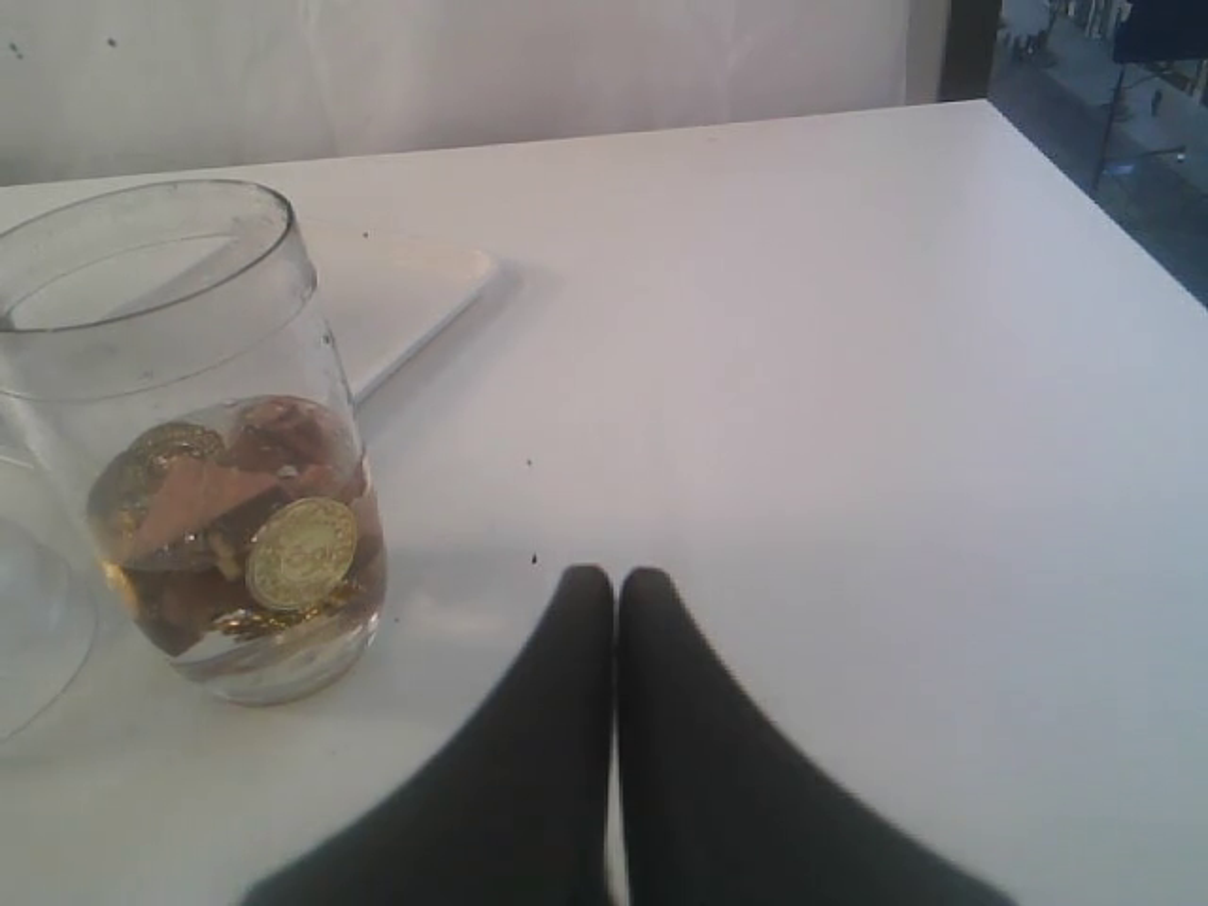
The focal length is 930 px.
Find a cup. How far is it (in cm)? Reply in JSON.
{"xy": [174, 387], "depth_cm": 22.1}
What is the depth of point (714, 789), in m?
0.070
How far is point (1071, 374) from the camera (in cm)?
41.1
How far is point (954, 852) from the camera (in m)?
0.246
